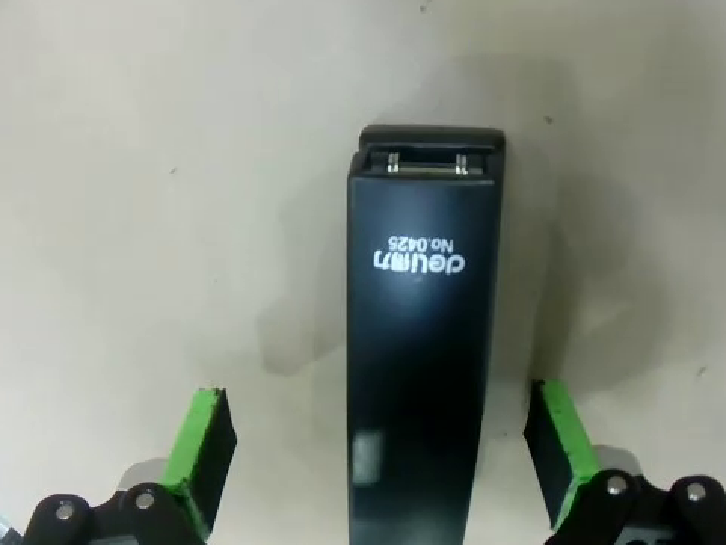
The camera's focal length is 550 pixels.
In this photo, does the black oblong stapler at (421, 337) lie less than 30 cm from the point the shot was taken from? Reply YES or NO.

YES

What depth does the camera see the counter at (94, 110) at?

13.1 cm from the camera.

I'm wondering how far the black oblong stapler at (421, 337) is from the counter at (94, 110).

About 10.5 cm.

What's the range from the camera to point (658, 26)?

Looks like 9.9 cm.

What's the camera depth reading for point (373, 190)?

Approximately 10.1 cm.

